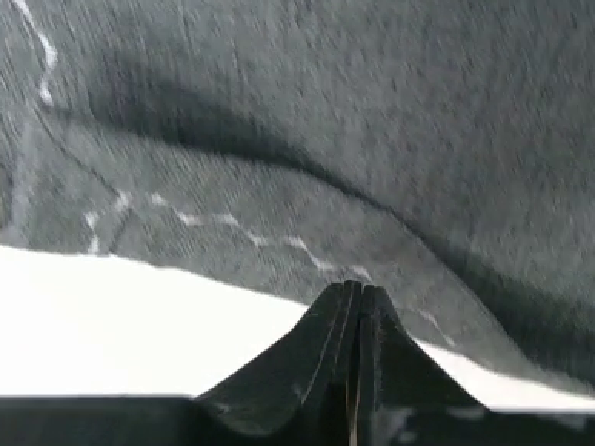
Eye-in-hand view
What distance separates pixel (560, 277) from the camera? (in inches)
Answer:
6 in
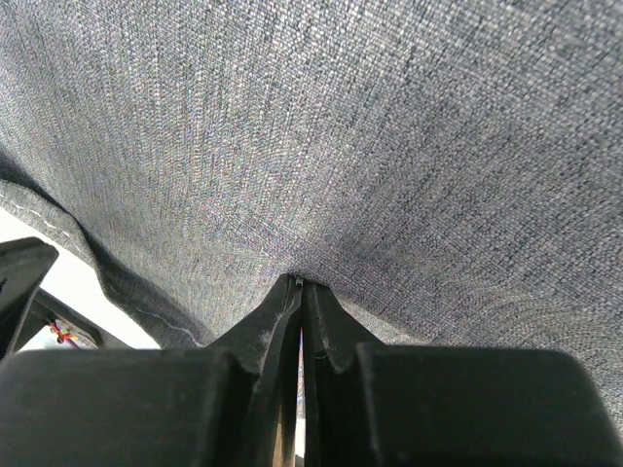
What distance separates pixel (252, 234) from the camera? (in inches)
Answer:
5 in
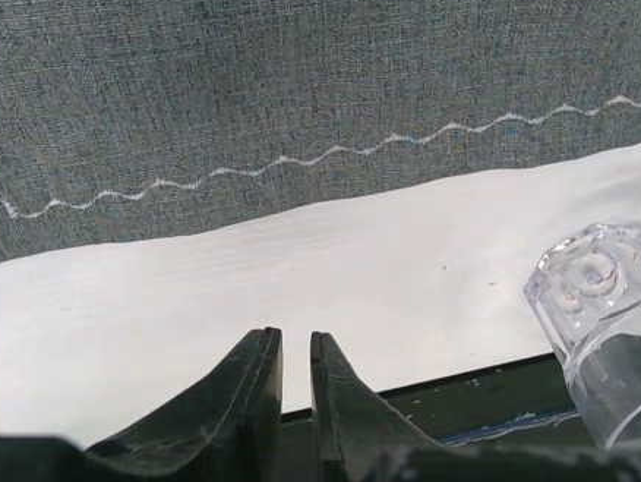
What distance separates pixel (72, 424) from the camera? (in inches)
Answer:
11 in
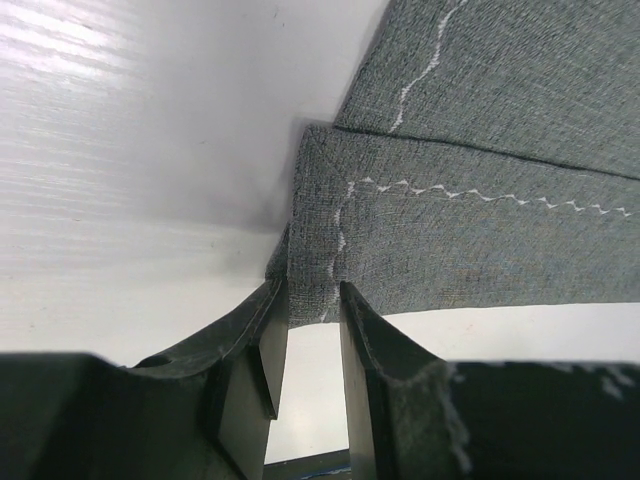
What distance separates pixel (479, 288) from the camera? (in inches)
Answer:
10 in
